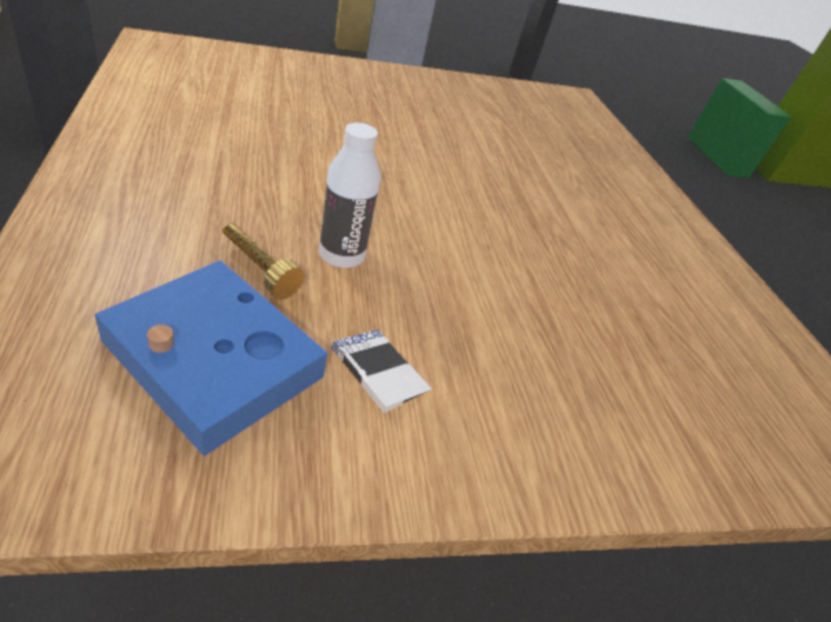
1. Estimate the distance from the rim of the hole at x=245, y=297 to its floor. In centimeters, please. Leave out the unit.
0.9
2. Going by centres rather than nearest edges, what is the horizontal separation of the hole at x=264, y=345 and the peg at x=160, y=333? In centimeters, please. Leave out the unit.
8.0
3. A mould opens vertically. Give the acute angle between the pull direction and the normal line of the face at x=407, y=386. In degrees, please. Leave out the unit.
10
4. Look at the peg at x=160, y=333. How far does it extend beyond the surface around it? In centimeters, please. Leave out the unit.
1.2
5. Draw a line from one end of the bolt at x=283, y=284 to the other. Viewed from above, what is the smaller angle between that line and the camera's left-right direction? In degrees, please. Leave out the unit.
44
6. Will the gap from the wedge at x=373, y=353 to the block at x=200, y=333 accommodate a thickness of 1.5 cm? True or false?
True.
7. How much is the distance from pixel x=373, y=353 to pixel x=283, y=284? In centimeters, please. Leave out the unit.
11.0
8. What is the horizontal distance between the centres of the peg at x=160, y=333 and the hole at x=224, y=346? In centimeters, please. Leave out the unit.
4.8
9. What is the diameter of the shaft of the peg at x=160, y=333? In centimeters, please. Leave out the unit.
1.9
